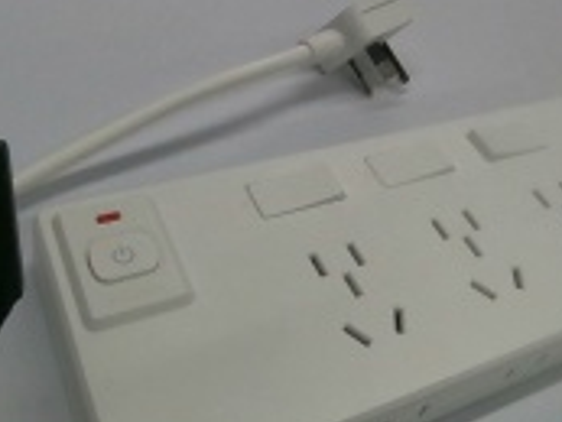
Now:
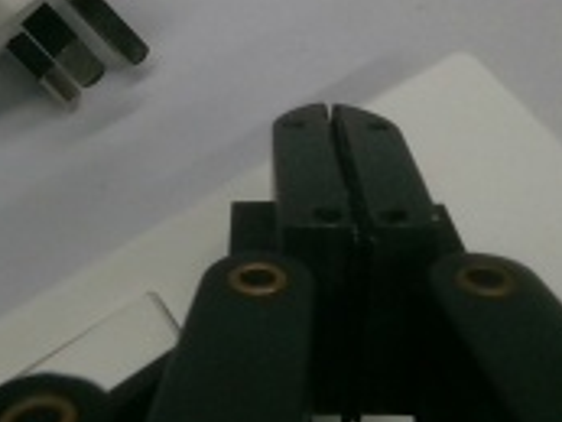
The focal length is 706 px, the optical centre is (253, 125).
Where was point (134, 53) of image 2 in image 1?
[404, 77]
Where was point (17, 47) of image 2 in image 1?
[355, 61]
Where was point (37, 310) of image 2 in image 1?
[387, 138]
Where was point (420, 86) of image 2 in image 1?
[549, 105]
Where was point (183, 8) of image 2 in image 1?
[421, 69]
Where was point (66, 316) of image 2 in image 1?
[399, 142]
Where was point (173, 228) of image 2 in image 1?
[439, 126]
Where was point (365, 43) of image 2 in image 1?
[514, 103]
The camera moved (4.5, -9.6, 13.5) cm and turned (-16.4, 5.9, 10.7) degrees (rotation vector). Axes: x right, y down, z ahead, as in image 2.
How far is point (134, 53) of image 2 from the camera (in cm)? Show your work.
Match in image 1: (404, 77)
Lens distortion: small
With the camera's turn undone = (404, 77) rotated by (16.4, -5.9, -10.7) degrees = (305, -155)
Shift in y = -155 - 53 = -208 px
Pixels from centre = -155 - 125 = -280 px
Depth = (focal length · move down - pixels from centre · move ahead) / shift = (706 · (-9.6) - (-280) · 13.5) / (-208) = (-6777.6 - (-3780)) / (-208) = -2997.6 / (-208) = 14.4 cm
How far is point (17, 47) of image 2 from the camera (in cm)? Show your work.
Match in image 1: (355, 61)
Lens distortion: small
With the camera's turn undone = (355, 61) rotated by (16.4, -5.9, -10.7) degrees = (252, -164)
Shift in x = 252 - 17 = 235 px
Pixels from centre = 252 - 253 = -1 px
Depth = (focal length · move right - pixels from centre · move ahead) / shift = (706 · 4.5 - (-1) · 13.5) / 235 = (3177 - (-13.5)) / 235 = 3190.5 / 235 = 13.6 cm
